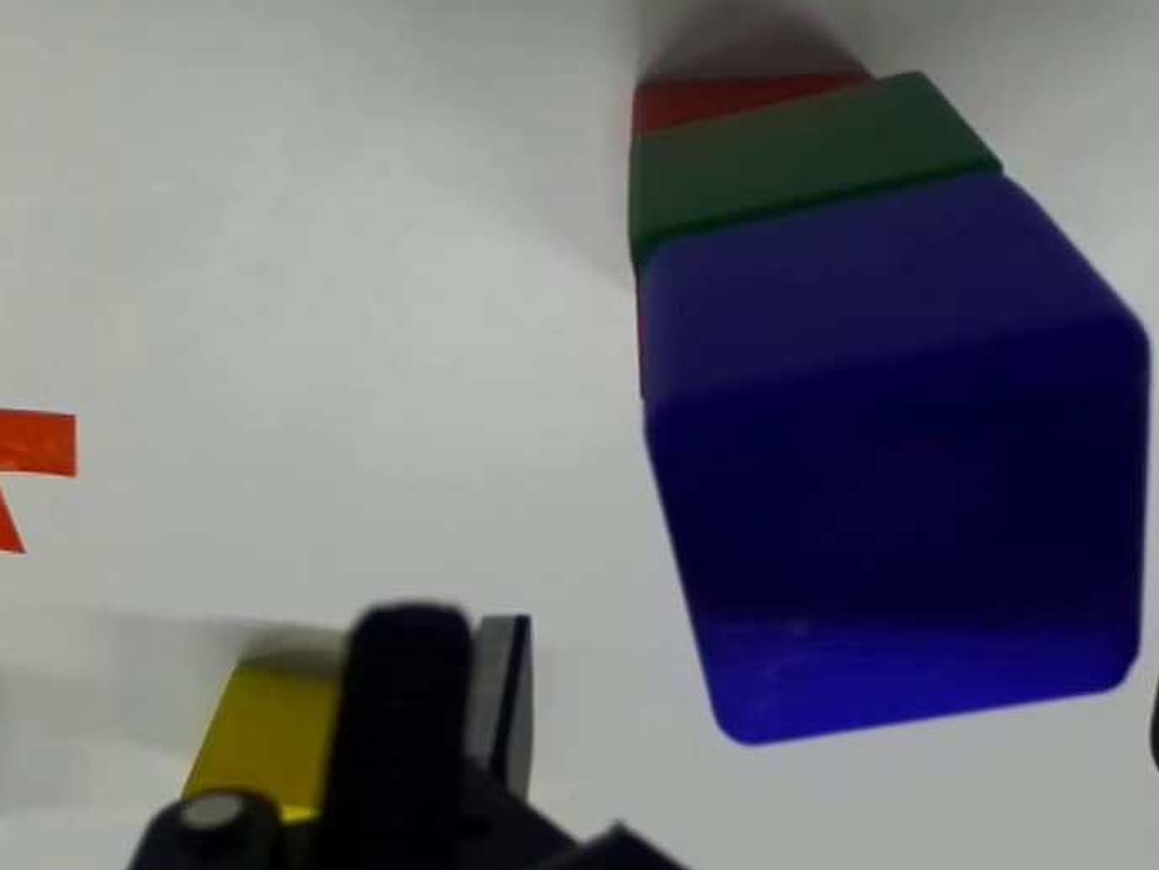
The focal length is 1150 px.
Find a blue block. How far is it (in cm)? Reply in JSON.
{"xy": [890, 339], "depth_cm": 12.0}
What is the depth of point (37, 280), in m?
0.267
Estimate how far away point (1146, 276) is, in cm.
26.4
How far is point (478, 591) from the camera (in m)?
0.318
